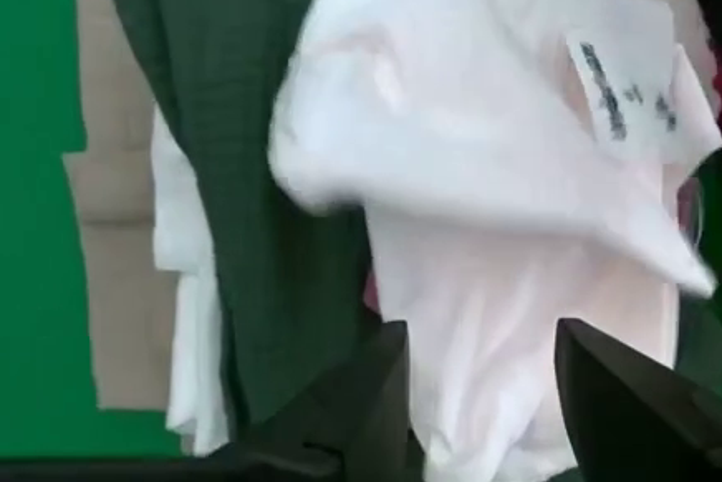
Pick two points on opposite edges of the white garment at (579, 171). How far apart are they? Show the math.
Physical size ≈ 13.1 cm
Edge pixels: (376, 272), (707, 108)
Size in pixels = sqrt((707 - 376)^2 + (272 - 108)^2) = 369 px
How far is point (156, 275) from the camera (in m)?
0.253
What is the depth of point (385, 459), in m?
0.083
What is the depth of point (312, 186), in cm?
16.0
